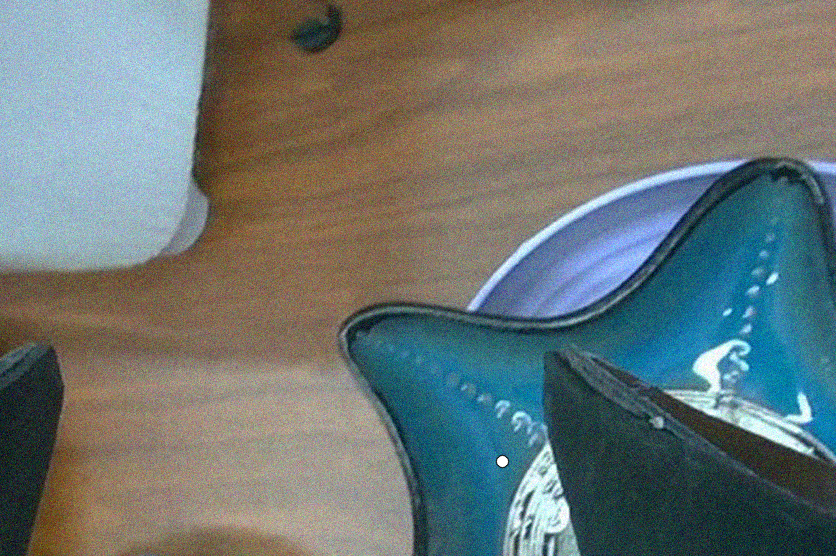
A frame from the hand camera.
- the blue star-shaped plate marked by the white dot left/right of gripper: right
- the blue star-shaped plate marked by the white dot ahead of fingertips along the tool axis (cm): 3.8
